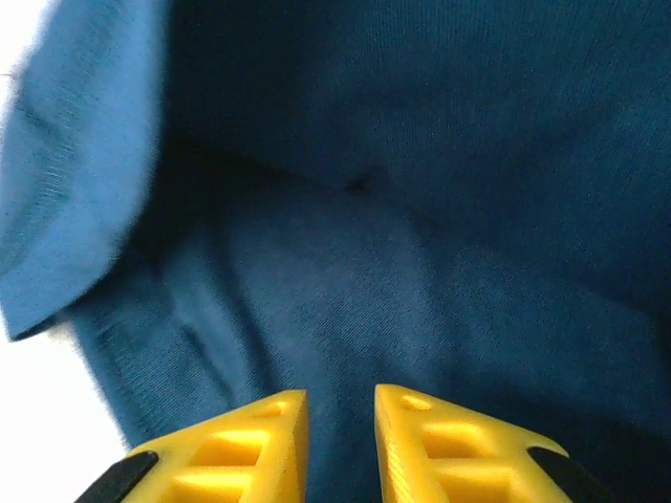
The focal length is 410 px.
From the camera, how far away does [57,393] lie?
13.6cm

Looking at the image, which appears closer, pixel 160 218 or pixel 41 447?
pixel 41 447

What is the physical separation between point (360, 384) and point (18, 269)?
0.130 meters

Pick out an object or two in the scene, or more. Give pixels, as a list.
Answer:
- cloth (419, 210)

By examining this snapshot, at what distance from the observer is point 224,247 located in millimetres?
152

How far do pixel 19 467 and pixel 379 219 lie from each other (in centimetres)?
14.1

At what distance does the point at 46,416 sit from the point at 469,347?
0.454 ft

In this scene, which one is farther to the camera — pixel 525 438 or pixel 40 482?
pixel 40 482

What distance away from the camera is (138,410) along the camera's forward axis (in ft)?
0.419

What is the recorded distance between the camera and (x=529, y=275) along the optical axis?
0.137m

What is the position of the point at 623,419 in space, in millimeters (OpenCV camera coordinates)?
(81, 47, 114)

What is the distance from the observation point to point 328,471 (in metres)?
0.113

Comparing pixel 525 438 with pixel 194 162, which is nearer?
pixel 525 438

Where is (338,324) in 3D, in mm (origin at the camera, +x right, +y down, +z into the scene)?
(0, 23, 132)

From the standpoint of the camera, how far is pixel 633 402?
0.381 ft

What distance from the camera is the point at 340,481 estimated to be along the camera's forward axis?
111mm

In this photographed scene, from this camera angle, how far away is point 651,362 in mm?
120
